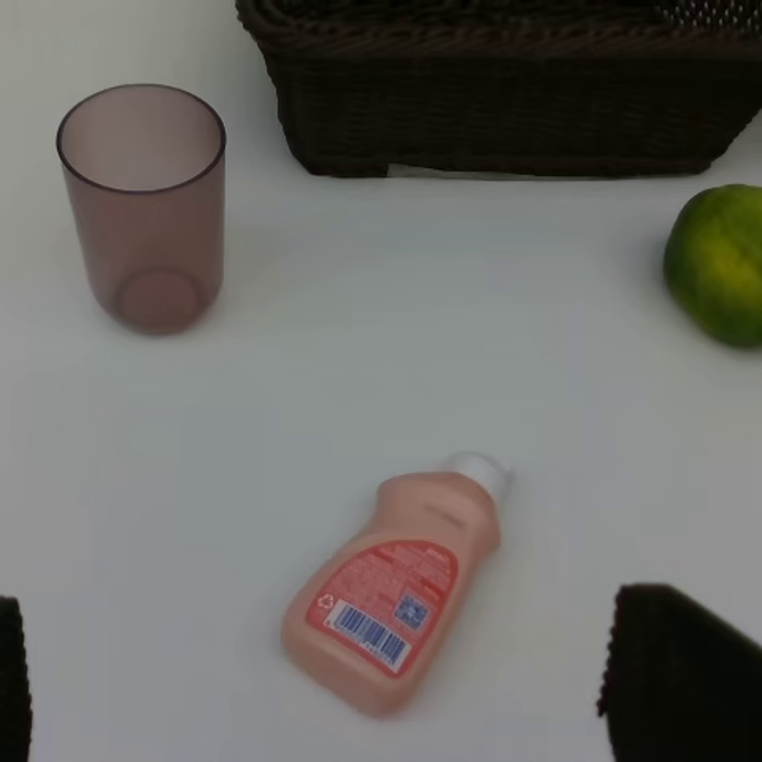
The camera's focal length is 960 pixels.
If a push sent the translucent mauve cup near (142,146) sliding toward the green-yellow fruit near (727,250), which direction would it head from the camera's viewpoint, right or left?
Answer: right
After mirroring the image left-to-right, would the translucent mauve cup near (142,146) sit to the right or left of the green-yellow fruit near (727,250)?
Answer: right
